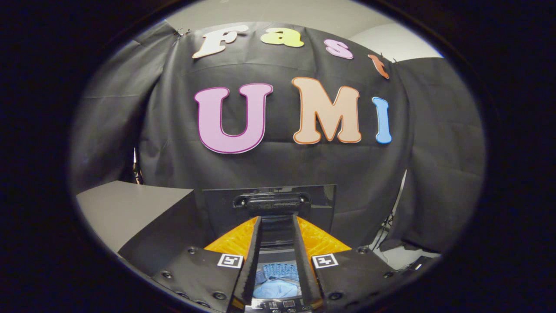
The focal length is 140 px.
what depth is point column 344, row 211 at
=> 59.3 centimetres
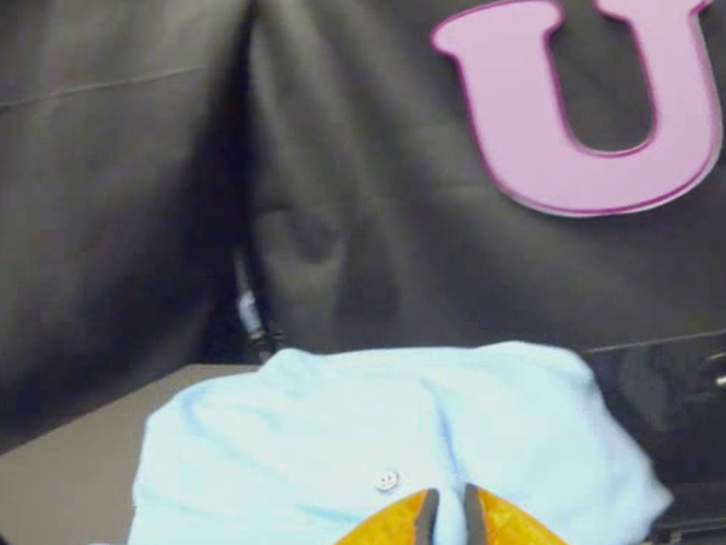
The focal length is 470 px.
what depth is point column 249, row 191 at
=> 60.8 centimetres
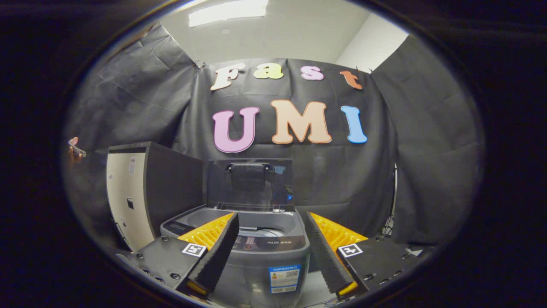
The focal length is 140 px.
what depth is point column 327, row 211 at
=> 65.1 centimetres
